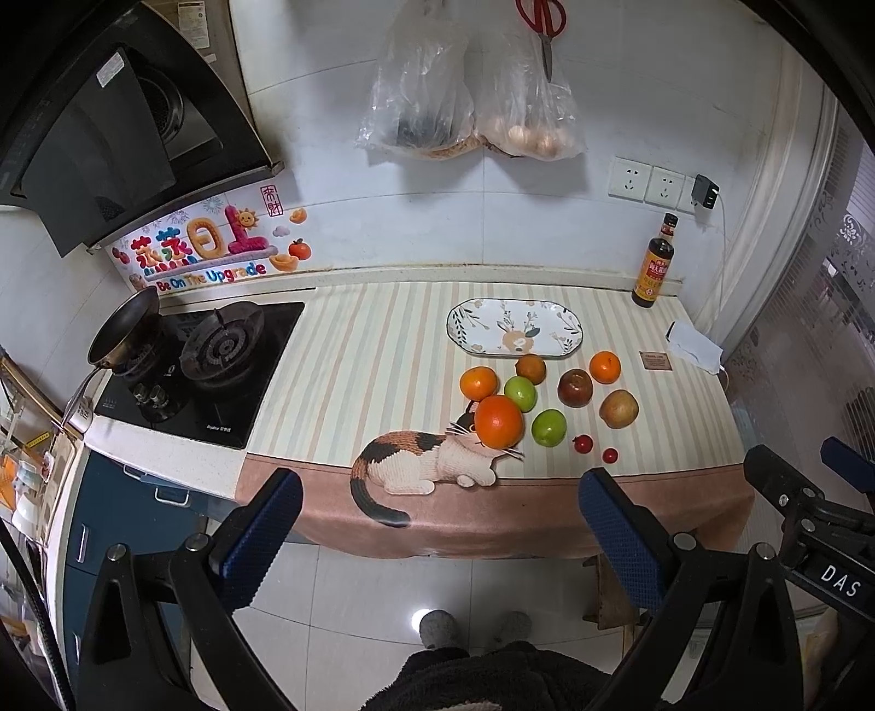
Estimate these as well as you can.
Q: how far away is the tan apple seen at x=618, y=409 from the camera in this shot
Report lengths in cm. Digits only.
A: 50.6
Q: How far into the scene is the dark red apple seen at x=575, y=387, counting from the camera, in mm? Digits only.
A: 538
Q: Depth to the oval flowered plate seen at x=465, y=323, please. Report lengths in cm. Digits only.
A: 69.8
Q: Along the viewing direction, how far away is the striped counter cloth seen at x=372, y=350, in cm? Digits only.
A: 67.9
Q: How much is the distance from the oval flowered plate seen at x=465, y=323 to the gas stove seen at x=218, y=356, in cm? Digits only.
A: 58.6
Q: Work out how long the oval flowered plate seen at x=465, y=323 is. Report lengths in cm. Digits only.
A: 28.5
